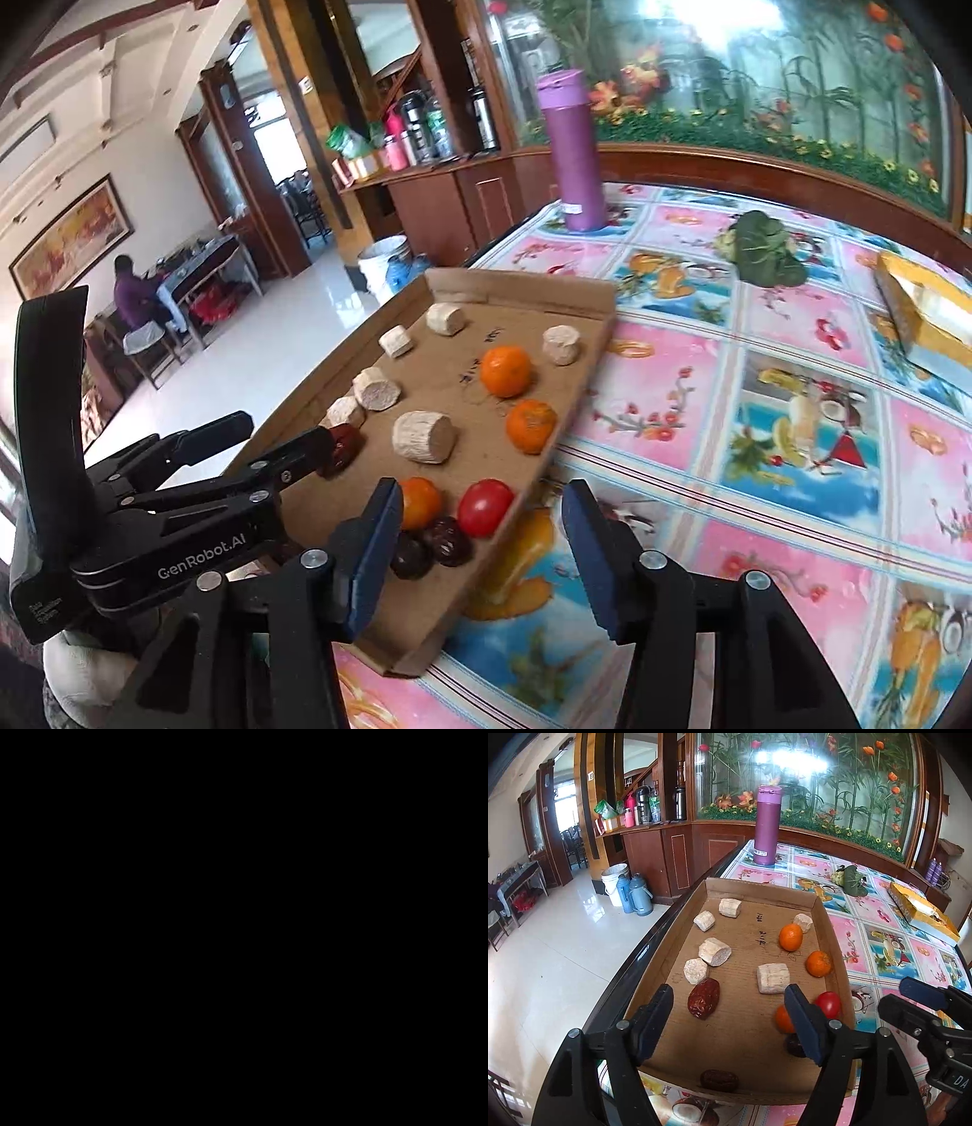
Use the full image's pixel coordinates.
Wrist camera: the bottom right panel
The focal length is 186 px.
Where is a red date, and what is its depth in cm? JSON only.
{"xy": [704, 1002], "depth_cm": 16.2}
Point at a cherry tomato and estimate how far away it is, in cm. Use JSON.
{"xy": [829, 1004], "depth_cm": 15.6}
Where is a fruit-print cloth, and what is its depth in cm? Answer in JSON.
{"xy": [881, 945], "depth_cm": 25.6}
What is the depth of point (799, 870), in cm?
46.2
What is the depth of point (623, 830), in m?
1.212
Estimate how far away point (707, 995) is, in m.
0.167
